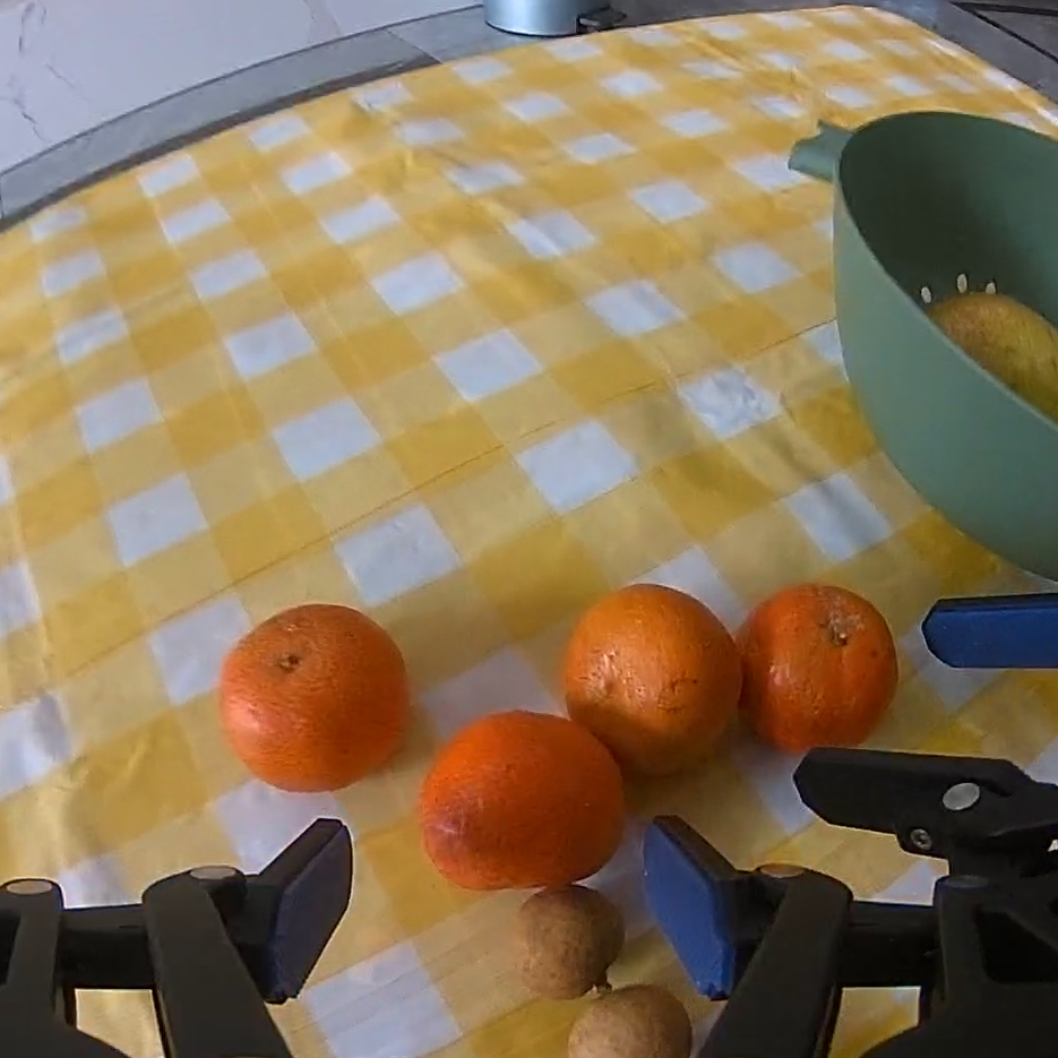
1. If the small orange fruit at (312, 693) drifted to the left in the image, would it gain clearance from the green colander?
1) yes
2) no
1)
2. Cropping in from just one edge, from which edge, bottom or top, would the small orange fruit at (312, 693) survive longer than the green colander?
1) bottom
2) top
2)
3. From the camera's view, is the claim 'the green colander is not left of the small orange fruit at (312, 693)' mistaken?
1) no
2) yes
1)
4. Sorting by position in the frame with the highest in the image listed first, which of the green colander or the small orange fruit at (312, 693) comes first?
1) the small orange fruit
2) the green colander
2)
